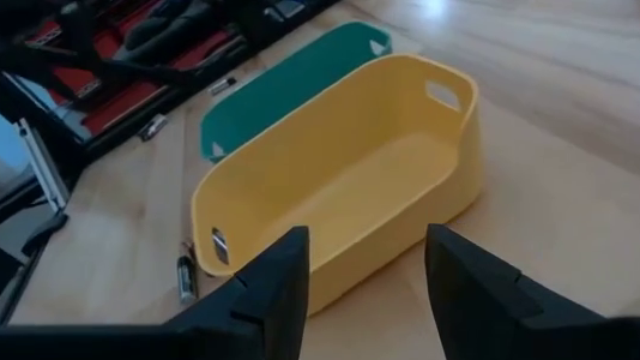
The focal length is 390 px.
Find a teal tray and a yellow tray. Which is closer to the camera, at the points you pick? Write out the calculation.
Teal tray: at (352, 43), depth ≈ 32.9 cm
Yellow tray: at (361, 171), depth ≈ 26.4 cm
Compare the depths: 26.4 < 32.9
Closer to the camera: yellow tray
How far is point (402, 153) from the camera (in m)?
0.257
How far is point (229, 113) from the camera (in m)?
0.330
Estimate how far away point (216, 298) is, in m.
0.066
